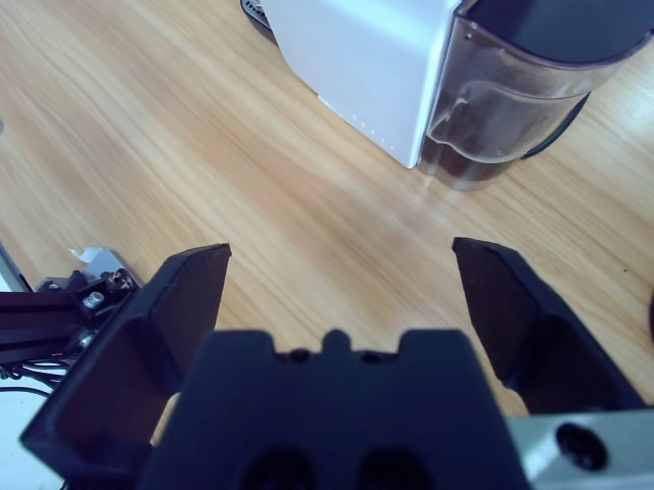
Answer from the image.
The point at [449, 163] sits 24.5 cm from the camera.
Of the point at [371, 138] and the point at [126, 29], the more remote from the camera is the point at [126, 29].
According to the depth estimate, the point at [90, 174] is 35.0 cm from the camera.
